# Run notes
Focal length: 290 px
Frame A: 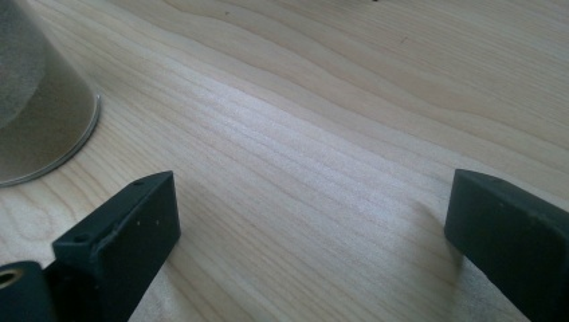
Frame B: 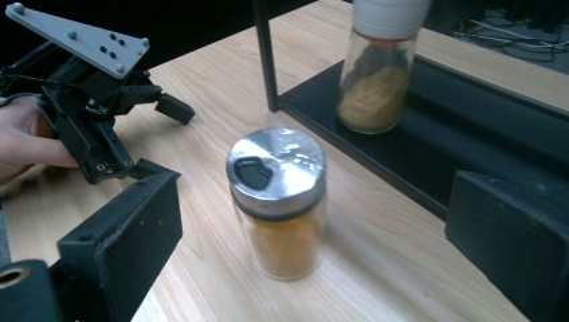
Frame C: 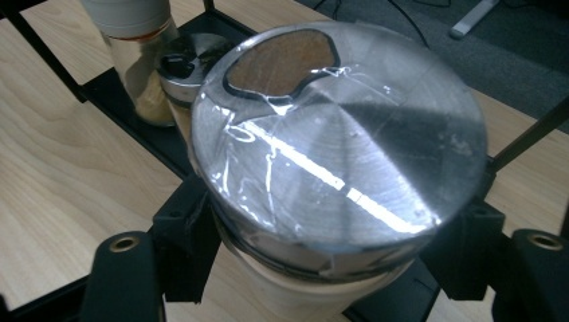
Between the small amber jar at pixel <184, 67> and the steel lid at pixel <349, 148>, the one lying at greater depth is the small amber jar.
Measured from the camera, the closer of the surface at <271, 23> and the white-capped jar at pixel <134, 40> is the white-capped jar at pixel <134, 40>.
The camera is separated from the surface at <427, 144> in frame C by 6.7 centimeters.
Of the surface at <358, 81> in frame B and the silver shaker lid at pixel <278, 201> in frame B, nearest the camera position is the silver shaker lid at pixel <278, 201> in frame B.
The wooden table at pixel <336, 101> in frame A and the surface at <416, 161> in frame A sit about 4.9 centimeters from each other.
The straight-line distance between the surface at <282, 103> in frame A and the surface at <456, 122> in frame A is 8.6 centimeters.
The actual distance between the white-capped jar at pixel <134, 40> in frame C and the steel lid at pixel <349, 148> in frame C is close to 22.4 centimeters.
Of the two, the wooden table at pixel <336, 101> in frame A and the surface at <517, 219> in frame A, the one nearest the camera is the surface at <517, 219> in frame A.
